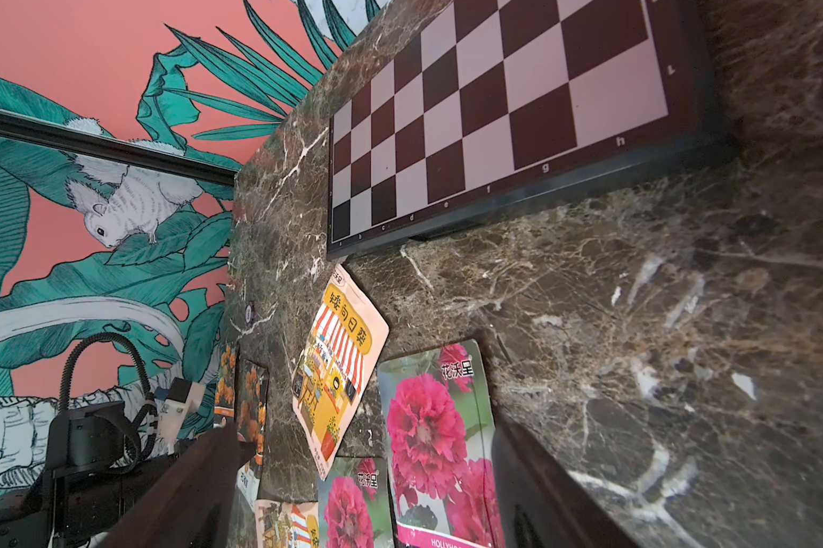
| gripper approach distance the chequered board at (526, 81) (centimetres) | 14 |
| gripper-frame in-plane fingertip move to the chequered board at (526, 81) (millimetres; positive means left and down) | (-87, -72) |
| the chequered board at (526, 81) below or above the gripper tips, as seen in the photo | above |
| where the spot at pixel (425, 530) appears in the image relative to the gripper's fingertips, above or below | below |
